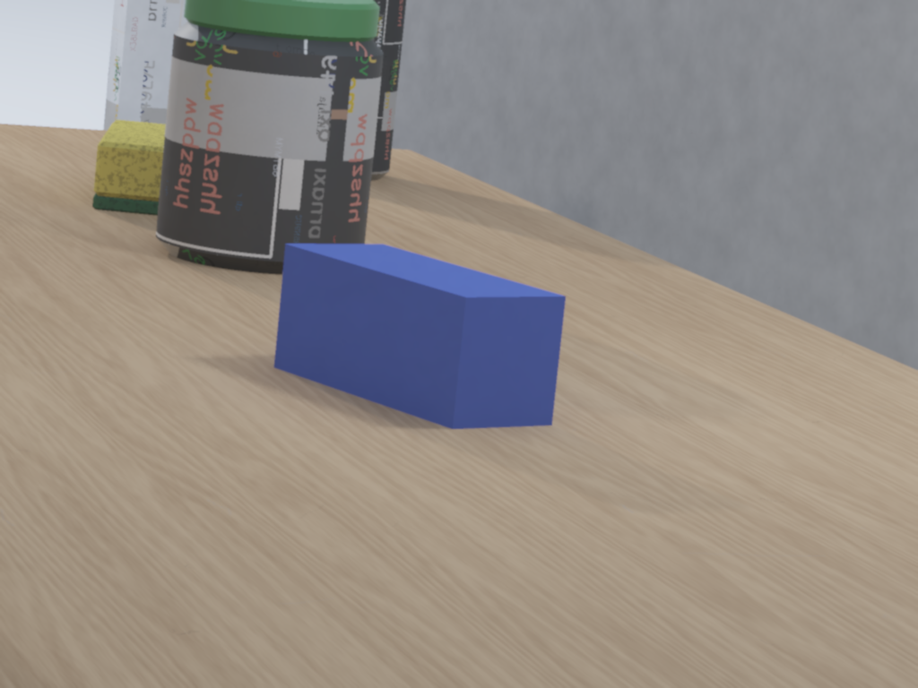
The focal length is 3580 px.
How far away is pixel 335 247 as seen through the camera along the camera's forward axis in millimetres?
1190

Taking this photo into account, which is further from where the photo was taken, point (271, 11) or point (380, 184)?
point (380, 184)

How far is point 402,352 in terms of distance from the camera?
1.136 m

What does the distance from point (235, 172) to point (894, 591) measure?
505mm

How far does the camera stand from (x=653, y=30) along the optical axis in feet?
17.703

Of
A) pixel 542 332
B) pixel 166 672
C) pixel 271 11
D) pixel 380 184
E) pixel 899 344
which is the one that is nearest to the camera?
pixel 166 672

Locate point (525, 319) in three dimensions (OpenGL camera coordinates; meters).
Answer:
(0.021, 0.008, -1.125)

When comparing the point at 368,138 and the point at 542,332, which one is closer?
the point at 542,332

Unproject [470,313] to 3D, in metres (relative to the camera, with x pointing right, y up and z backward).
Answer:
(0.003, 0.009, -1.111)

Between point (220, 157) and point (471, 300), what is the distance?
1.000 ft

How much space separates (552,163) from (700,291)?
4.176 m

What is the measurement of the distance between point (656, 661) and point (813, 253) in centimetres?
421.7

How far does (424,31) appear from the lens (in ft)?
19.712

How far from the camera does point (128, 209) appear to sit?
1538 millimetres

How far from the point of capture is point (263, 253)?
139.6 centimetres

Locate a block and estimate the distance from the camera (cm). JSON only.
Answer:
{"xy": [420, 335], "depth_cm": 112.8}

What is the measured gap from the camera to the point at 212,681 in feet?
2.584

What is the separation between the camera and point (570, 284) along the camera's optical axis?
146.1 centimetres
